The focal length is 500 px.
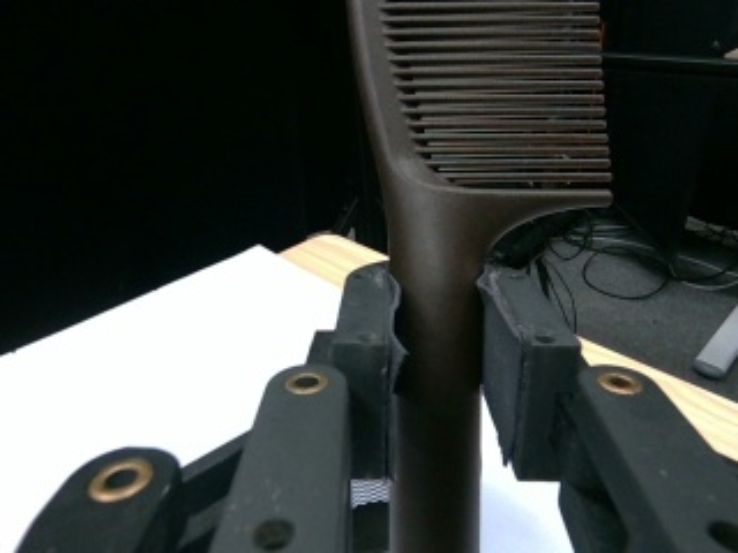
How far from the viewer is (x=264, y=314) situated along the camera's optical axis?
1.496 feet

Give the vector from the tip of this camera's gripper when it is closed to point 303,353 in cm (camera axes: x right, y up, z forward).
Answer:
(-6.6, -5.3, 29.2)

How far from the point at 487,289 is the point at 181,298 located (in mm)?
451

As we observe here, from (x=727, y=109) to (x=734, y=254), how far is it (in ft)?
1.656

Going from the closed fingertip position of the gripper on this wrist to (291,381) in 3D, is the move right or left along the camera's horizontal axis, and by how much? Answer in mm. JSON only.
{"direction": "left", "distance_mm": 25}

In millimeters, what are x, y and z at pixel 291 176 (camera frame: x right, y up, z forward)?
(-168, 220, 1106)

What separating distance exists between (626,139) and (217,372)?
1.561m

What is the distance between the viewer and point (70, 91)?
0.723 metres

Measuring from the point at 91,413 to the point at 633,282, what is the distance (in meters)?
1.568

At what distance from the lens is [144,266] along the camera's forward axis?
2.878 ft

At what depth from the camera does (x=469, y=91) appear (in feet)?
0.307

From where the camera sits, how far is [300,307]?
0.461 metres

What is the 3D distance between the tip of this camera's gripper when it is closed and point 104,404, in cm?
34.5

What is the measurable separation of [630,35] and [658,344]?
3.075ft

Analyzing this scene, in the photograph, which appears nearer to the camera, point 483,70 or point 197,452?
point 483,70

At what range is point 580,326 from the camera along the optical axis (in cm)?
138.9

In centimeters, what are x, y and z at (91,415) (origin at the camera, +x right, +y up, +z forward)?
(-19.8, -10.0, 36.5)

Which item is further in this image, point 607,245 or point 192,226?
point 607,245

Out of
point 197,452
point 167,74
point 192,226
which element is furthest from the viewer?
point 192,226

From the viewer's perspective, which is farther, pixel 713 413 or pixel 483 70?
pixel 713 413

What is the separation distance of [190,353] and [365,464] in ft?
1.215

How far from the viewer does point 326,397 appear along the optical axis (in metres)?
0.066

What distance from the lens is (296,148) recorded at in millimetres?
1099

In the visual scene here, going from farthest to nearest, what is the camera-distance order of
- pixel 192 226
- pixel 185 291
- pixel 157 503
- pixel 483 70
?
1. pixel 192 226
2. pixel 185 291
3. pixel 483 70
4. pixel 157 503

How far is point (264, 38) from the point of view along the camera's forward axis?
96.2cm

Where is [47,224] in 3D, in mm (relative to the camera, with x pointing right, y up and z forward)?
(-464, 75, 741)

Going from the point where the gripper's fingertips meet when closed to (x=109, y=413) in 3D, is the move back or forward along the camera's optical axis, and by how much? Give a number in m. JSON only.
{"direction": "forward", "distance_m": 0.254}
